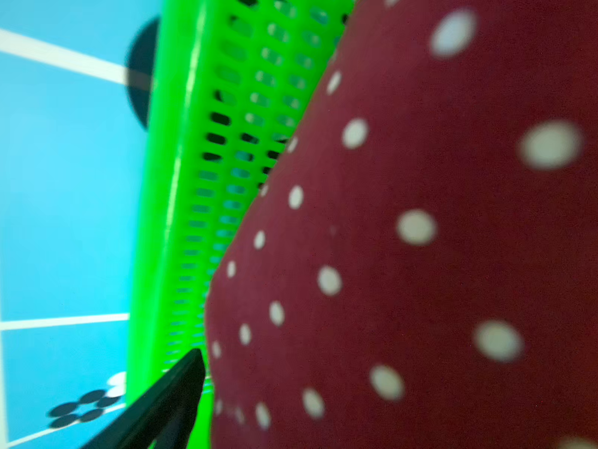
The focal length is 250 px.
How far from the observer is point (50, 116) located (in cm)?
10.3

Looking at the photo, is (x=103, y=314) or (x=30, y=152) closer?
(x=30, y=152)

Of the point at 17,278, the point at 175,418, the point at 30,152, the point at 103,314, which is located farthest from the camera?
the point at 103,314

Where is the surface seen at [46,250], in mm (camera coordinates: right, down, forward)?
(-122, 12, 127)

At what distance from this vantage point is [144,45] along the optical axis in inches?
4.05

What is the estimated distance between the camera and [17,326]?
13.8 centimetres

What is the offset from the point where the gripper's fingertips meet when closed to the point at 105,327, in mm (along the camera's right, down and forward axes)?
(-123, 10, 64)

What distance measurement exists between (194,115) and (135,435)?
92mm

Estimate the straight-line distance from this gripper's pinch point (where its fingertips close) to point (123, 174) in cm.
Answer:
11.8

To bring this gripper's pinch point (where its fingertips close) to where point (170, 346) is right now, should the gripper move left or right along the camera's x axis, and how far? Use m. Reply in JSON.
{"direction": "left", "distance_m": 0.075}

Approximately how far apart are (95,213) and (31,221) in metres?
0.023

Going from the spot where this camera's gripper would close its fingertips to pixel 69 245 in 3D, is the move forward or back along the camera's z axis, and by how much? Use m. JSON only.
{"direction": "forward", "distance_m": 0.035}

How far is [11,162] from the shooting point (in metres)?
0.105

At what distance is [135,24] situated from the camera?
0.099 metres

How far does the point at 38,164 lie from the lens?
109 millimetres

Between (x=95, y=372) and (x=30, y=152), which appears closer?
(x=30, y=152)

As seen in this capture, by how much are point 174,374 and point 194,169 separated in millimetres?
70

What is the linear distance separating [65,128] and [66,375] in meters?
0.146

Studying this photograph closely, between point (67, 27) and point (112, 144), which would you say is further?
point (112, 144)

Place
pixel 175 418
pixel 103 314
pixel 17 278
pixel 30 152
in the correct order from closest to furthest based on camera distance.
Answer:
pixel 175 418 → pixel 30 152 → pixel 17 278 → pixel 103 314

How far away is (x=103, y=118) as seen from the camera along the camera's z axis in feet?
0.363

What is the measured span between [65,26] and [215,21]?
5.8 cm

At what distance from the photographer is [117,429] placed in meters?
0.068

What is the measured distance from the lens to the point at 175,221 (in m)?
0.110

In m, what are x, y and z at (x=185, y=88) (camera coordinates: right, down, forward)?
(-0.040, -0.045, 0.089)

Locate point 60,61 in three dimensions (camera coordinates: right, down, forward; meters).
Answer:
(-0.089, -0.057, 0.096)
